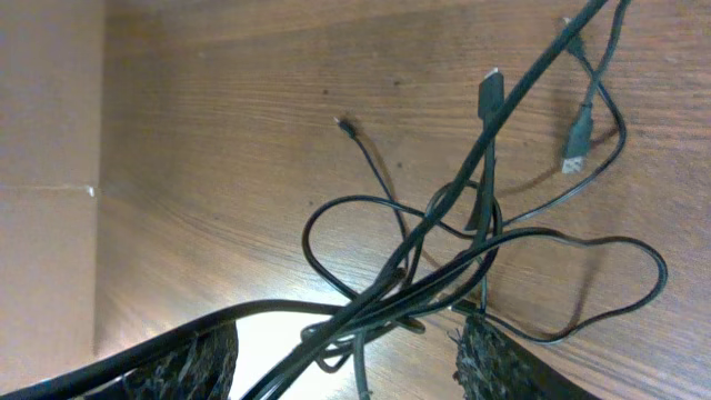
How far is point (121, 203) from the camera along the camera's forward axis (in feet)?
2.305

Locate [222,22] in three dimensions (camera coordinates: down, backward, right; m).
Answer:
(-0.241, -0.490, -0.177)

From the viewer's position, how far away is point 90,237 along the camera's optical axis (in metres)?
0.781

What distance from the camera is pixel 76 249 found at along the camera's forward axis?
30.01 inches

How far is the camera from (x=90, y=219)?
775 millimetres

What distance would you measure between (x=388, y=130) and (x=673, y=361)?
0.258 m

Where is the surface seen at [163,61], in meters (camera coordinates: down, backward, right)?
(-0.227, -0.590, -0.311)

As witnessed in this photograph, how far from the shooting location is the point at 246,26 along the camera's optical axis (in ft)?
1.504

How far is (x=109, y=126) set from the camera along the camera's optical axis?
0.728m

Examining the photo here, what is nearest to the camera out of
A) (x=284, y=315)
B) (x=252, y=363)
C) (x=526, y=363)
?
(x=526, y=363)

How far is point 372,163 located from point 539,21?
173 millimetres

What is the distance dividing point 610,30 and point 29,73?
0.881 metres

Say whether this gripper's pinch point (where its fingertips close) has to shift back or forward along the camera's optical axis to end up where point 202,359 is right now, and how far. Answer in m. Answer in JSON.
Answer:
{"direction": "back", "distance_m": 0.022}

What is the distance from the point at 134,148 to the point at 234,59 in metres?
0.321

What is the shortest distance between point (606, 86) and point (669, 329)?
157 mm

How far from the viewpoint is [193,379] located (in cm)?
7.0

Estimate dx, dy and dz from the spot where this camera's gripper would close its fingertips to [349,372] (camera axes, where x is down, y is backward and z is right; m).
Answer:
(0.144, -0.275, -0.003)

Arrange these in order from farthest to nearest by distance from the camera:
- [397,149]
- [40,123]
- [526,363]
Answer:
[40,123], [397,149], [526,363]

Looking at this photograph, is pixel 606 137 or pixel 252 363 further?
pixel 252 363

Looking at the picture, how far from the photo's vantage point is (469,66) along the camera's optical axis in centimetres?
28.9

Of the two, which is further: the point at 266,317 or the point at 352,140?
the point at 266,317

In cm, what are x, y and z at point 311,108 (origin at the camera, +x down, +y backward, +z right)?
(-9.9, -39.3, -4.4)

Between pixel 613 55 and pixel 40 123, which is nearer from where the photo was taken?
pixel 613 55

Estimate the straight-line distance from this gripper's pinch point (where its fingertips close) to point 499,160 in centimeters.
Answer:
22.3

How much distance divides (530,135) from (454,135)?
5.8cm

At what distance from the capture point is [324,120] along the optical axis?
0.382 metres

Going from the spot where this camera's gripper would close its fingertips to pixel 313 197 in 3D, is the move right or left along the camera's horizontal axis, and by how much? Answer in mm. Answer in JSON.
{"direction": "left", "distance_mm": 42}
